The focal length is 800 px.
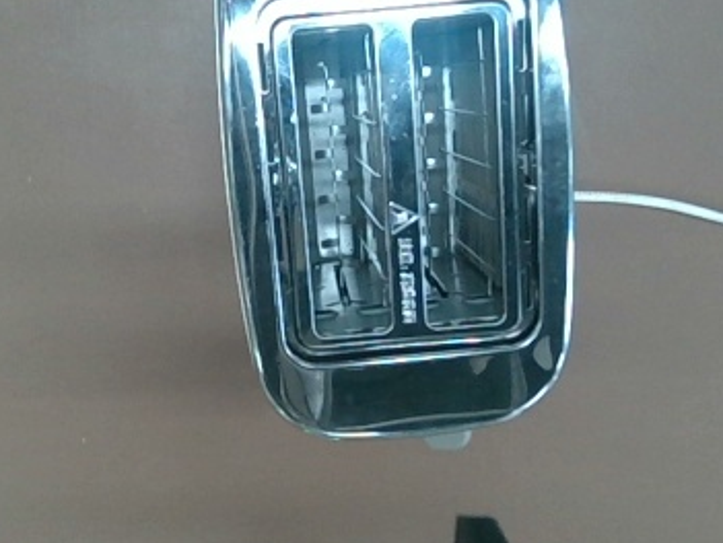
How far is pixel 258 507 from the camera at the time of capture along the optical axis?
1.912 feet

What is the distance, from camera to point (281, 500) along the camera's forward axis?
1.913ft

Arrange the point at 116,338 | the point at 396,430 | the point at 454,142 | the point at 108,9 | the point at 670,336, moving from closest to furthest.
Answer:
the point at 396,430 → the point at 454,142 → the point at 108,9 → the point at 116,338 → the point at 670,336

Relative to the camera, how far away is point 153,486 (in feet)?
1.874

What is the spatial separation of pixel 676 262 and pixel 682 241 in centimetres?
1.5

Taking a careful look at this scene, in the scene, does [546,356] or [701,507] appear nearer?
[546,356]

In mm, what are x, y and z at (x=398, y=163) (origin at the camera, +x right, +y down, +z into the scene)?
(16, -48, 357)

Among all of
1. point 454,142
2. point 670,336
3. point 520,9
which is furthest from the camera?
point 670,336

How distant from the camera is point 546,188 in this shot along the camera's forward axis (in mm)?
368

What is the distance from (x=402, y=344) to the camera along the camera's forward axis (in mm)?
378

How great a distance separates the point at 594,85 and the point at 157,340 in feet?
1.123

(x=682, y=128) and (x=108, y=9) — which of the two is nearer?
(x=108, y=9)

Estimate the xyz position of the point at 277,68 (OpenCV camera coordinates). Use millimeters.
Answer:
(-37, -89, 345)

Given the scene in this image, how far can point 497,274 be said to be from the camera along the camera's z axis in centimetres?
39.2

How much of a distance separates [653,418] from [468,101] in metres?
0.320

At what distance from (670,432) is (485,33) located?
1.213 ft

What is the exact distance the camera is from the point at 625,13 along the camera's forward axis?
53.3 centimetres

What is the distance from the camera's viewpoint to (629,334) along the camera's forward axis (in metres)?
0.582

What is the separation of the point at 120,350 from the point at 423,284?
0.267 metres

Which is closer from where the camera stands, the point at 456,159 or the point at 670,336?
the point at 456,159

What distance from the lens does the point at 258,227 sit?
356mm

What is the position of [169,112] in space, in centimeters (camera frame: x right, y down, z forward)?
(-12.7, -10.6, 51.6)

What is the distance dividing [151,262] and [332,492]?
0.699ft
